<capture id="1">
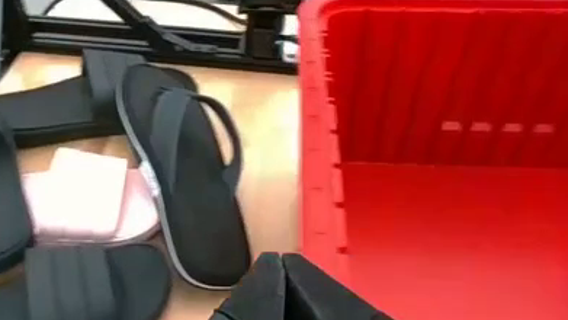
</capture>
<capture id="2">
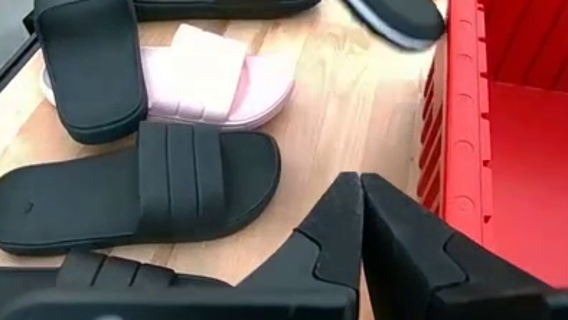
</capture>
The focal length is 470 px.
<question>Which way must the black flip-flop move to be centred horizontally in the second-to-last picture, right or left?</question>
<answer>right</answer>
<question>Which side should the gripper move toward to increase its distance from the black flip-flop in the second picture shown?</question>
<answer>right</answer>
